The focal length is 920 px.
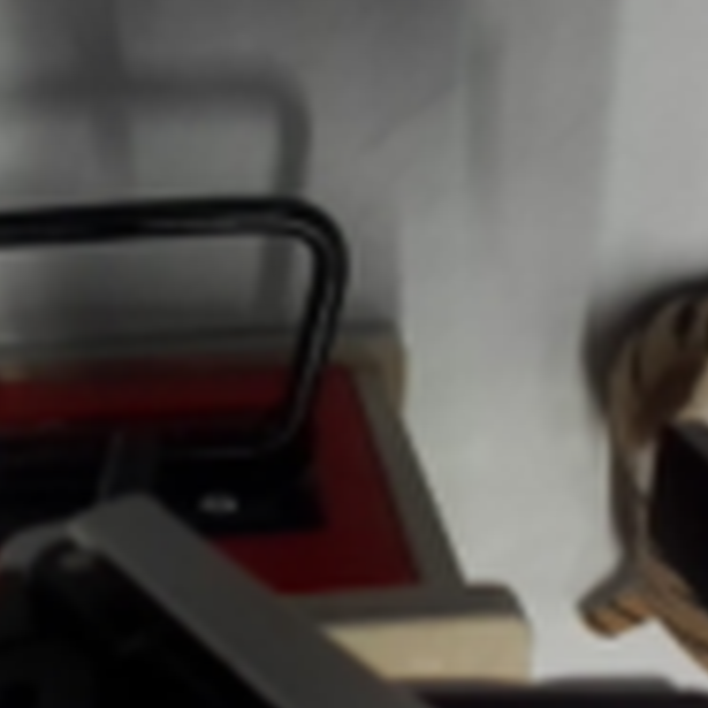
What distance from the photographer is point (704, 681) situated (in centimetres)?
37.8

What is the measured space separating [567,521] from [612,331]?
7.4 centimetres

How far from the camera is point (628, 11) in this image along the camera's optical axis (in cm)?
23.9

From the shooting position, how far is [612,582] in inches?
13.42

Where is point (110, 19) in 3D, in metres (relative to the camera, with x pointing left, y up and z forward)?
(0.058, 0.081, 0.213)

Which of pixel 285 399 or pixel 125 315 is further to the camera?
pixel 125 315

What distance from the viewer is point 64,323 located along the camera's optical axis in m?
0.251

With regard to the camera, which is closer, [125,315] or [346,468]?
[346,468]

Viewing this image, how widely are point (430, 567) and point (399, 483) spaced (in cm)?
2.8

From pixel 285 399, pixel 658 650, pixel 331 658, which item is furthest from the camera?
pixel 658 650

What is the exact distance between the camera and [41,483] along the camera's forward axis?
0.205 metres

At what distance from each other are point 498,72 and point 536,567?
0.175 metres

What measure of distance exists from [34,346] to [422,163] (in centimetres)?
11.9

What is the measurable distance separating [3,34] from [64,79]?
18 millimetres

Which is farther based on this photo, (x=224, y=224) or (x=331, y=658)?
(x=224, y=224)

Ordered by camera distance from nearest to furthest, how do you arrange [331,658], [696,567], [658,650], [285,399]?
[331,658]
[696,567]
[285,399]
[658,650]

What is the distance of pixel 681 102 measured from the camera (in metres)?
0.254

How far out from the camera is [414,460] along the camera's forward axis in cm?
22.8

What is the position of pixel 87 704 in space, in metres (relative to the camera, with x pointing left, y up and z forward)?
(0.030, -0.039, 0.100)

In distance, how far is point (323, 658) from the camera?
85mm

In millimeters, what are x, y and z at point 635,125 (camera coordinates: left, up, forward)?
(-73, 61, 255)

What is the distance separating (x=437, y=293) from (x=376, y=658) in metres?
0.118

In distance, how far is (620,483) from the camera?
31.9cm
